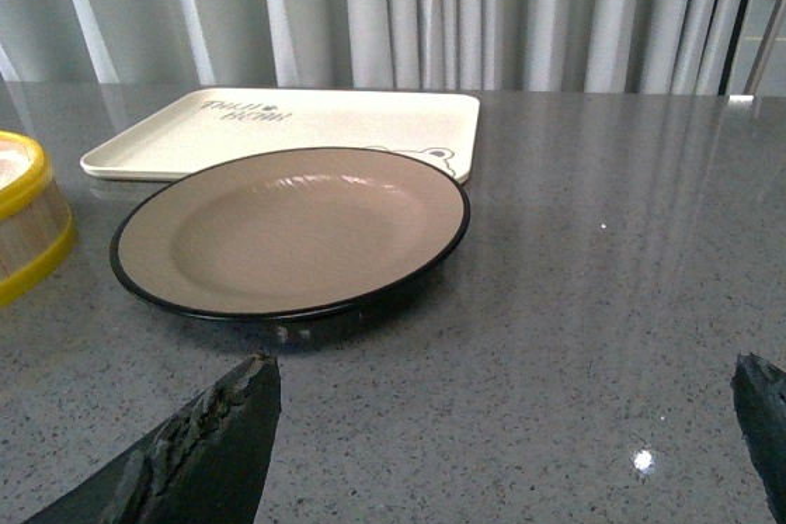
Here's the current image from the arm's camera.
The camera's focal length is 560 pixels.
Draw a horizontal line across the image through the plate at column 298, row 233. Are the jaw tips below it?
Yes
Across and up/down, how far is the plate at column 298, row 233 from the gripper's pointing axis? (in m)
0.116 m to the left; 0.122 m down
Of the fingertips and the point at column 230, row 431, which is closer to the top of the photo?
The fingertips
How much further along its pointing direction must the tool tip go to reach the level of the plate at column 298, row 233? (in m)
Roughly 0.270 m
